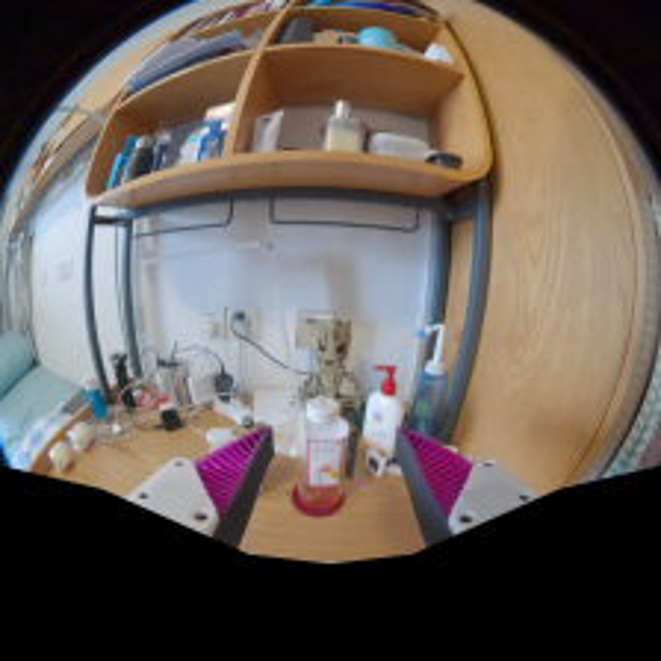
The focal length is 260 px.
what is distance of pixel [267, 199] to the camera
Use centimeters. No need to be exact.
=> ~44 centimeters
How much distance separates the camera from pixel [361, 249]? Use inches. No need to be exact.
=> ~23 inches
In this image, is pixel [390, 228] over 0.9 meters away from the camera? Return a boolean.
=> false
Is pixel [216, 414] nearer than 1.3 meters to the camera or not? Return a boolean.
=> true
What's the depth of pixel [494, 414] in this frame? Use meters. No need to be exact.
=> ~0.35 meters
